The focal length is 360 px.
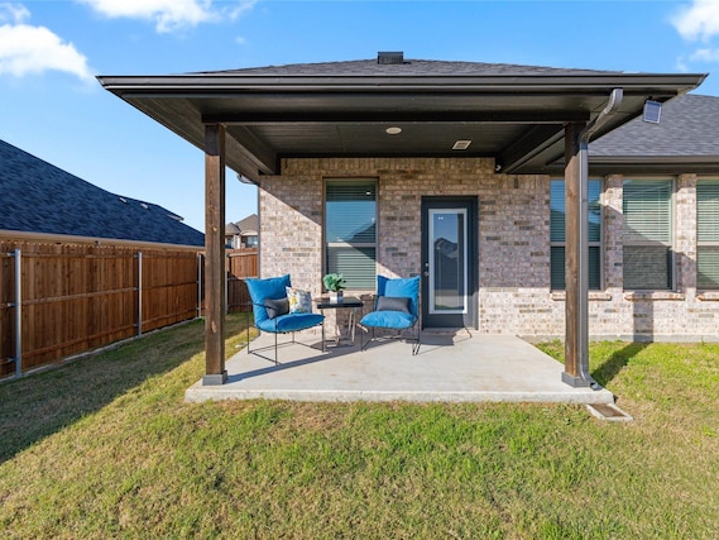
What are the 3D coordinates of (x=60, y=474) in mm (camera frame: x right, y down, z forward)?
(-1930, 1321, 2401)

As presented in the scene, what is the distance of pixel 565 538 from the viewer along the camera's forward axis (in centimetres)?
178

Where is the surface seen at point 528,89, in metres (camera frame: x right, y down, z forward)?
(1.50, -1.60, 3.14)

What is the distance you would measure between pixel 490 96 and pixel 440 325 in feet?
12.1

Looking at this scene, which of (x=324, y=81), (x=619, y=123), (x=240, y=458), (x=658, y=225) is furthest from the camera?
(x=658, y=225)

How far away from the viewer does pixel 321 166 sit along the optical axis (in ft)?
19.5

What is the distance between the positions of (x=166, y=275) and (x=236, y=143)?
4370 mm

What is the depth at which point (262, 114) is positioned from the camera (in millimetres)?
3747

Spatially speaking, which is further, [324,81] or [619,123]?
[619,123]

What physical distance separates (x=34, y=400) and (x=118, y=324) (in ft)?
9.06

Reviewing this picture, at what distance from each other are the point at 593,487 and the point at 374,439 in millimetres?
1420

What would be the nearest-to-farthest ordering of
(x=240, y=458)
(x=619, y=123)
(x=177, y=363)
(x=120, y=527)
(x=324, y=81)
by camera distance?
(x=120, y=527) < (x=240, y=458) < (x=324, y=81) < (x=619, y=123) < (x=177, y=363)

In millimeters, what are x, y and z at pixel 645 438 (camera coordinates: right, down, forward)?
(2183, 1280, 2676)

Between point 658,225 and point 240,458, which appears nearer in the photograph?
point 240,458

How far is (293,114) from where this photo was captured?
375cm

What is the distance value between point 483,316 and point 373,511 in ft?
14.1

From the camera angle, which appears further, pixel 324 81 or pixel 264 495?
pixel 324 81

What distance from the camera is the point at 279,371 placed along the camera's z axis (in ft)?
13.2

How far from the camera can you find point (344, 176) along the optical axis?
595 centimetres

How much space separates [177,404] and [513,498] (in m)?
2.91

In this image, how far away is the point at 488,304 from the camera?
19.0 ft

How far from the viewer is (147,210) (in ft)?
42.5

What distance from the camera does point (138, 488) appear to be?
7.33 feet
